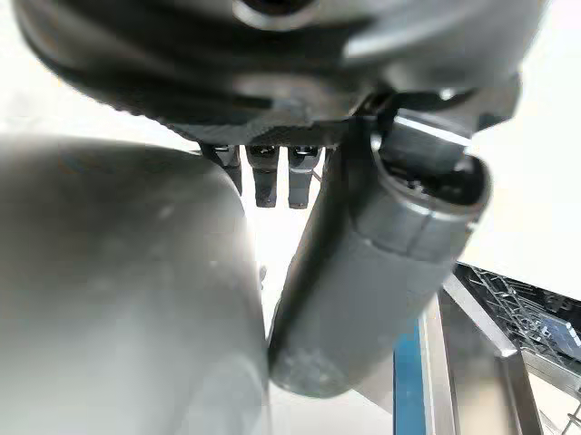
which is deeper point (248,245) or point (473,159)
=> point (248,245)
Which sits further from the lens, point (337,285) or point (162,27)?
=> point (337,285)
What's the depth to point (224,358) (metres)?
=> 0.069
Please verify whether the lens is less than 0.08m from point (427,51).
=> Yep.
